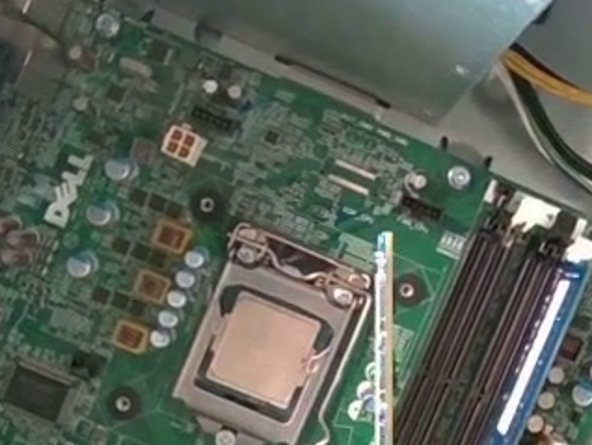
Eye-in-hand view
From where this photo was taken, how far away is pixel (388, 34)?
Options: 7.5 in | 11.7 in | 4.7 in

7.5 in

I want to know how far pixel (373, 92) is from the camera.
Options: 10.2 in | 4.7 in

10.2 in

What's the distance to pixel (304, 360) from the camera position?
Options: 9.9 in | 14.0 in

9.9 in

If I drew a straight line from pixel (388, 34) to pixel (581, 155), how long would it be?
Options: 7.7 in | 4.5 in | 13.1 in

4.5 in

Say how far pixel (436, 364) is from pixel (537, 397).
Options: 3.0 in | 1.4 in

1.4 in

